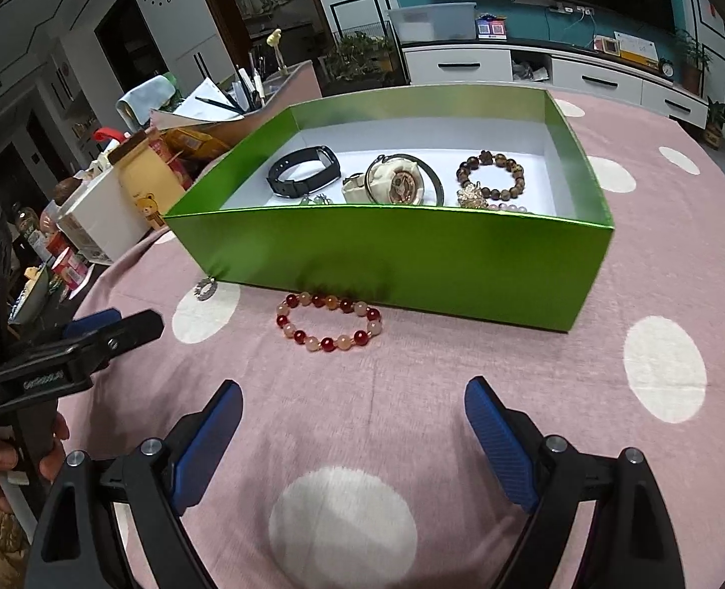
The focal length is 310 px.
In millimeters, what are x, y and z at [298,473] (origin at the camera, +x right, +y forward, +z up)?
(-31, 133, -89)

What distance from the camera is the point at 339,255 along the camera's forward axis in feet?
0.52

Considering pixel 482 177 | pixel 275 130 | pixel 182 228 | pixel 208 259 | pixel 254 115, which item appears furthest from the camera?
pixel 254 115

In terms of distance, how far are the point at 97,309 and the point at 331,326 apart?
32.1 centimetres

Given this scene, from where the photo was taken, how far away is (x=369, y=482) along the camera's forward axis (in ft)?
0.41

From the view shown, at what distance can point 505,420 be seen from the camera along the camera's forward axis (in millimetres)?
84

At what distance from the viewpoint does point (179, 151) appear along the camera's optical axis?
39.2 cm

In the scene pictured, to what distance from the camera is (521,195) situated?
0.22m

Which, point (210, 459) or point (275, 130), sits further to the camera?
point (275, 130)

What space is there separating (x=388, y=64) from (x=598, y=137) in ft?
5.78

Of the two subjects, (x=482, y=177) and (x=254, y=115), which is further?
(x=254, y=115)

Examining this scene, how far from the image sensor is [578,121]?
0.29 meters

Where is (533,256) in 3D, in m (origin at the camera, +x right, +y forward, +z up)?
(0.071, 0.113, 0.016)

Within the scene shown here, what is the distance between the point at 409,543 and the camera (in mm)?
101

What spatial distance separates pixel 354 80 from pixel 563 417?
1.95 m

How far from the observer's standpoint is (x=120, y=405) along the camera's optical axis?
186 mm

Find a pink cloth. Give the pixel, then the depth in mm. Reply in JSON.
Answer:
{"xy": [461, 353], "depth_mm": 154}

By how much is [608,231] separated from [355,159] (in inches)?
10.87
